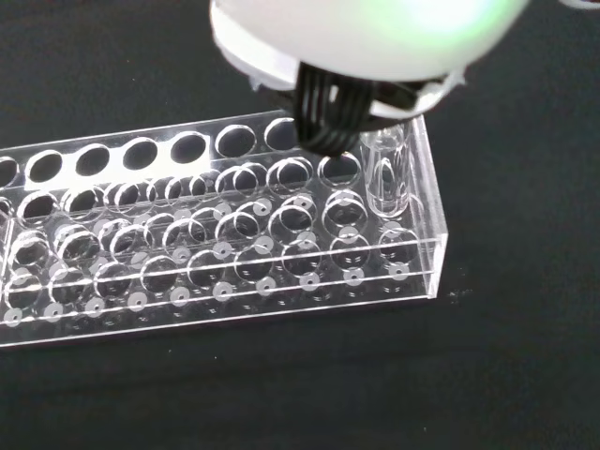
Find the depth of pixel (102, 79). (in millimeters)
402 millimeters from the camera.

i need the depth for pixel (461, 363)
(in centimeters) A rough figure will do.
Estimated at 28 centimeters.

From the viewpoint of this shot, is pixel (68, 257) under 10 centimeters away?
No.

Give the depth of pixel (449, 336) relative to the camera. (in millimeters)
291 millimeters, roughly.

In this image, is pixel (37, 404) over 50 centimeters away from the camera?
No.

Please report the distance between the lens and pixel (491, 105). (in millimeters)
350 millimeters.

